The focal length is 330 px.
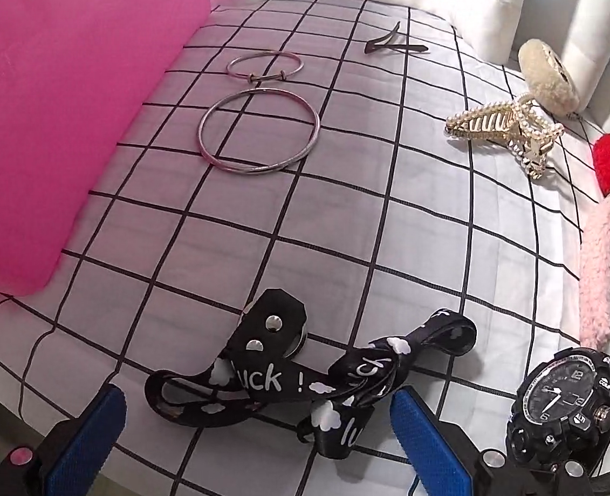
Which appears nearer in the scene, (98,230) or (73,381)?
(73,381)

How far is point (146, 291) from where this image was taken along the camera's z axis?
0.14 metres

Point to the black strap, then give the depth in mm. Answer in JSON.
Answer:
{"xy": [301, 381], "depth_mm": 108}

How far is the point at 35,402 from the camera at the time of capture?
0.11 meters

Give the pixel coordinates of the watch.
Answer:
[566,408]

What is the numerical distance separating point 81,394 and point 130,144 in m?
0.15

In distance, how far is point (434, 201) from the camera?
0.546ft

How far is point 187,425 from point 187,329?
42 millimetres

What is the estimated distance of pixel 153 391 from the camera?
0.12m

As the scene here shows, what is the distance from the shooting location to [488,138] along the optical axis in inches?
7.54

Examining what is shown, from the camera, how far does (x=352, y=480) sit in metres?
0.11

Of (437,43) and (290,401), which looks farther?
(437,43)

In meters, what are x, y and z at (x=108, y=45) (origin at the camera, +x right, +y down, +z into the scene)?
(-0.101, -0.118, 0.134)

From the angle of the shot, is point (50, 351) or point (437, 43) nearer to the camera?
point (50, 351)

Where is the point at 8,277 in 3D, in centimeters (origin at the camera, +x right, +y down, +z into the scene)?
(-14.2, 0.8, 11.2)

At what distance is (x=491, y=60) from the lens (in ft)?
0.78

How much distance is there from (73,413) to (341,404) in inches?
4.69

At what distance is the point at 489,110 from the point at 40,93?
0.24 m

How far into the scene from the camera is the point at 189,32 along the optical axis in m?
0.23
